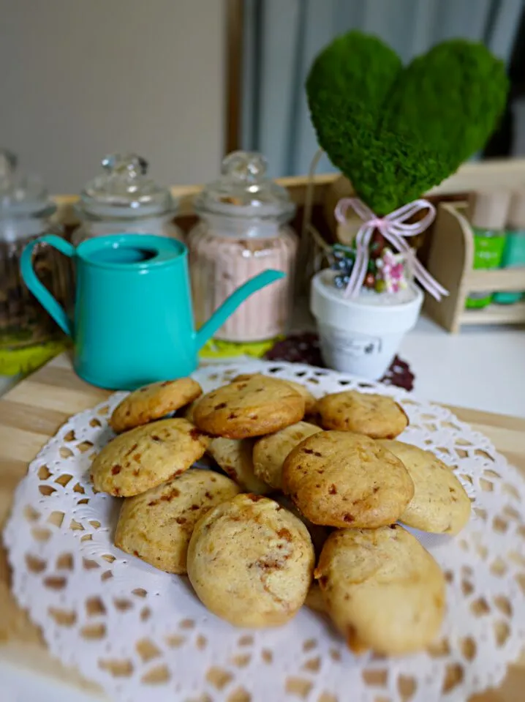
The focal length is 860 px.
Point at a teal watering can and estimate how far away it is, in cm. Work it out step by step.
Pixel: (132, 309)
Endpoints: (25, 280), (218, 326)
Apparent size = √((218 - 25)² + (326 - 280)²) = 198 px
Real size ≈ 13.4 cm
Distance = focal length · real size / apparent size = 860 · 13.4 / 198 = 58.2 cm
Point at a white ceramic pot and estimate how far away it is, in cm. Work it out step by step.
Pixel: (361, 326)
Endpoints: (313, 314), (405, 333)
Apparent size = √((405 - 313)² + (333 - 314)²) = 94 px
Real size ≈ 6.5 cm
Distance = focal length · real size / apparent size = 860 · 6.5 / 94 = 59.5 cm
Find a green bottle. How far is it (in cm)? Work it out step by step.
Pixel: (487, 237)
Endpoints: (478, 309), (491, 190)
Apparent size = √((491 - 478)² + (309 - 190)²) = 120 px
Real size ≈ 9.1 cm
Distance = focal length · real size / apparent size = 860 · 9.1 / 120 = 65.2 cm
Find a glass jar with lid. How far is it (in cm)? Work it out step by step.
Pixel: (243, 248)
Endpoints: (242, 151), (243, 343)
Apparent size = √((243 - 242)² + (343 - 151)²) = 192 px
Real size ≈ 14.3 cm
Distance = focal length · real size / apparent size = 860 · 14.3 / 192 = 64.1 cm
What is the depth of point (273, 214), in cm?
62.8
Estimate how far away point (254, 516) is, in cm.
45.5
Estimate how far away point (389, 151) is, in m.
0.536
